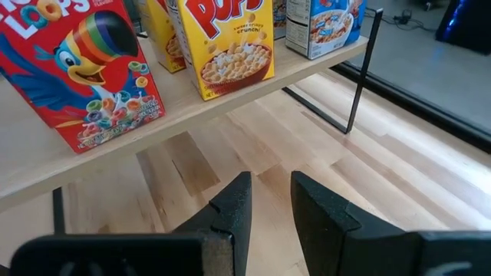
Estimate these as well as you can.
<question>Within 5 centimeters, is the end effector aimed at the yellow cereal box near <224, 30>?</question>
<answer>no</answer>
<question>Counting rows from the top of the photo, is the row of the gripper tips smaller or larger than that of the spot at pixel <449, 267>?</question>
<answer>smaller</answer>
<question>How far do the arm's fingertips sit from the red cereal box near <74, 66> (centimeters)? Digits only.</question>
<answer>14.2</answer>
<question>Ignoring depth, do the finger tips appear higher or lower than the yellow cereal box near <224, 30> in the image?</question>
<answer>lower</answer>
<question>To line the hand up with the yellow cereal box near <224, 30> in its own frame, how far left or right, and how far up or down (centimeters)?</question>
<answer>3.1 to the left and 6.6 up</answer>
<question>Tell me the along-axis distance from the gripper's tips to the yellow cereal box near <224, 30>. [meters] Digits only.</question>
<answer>0.110</answer>
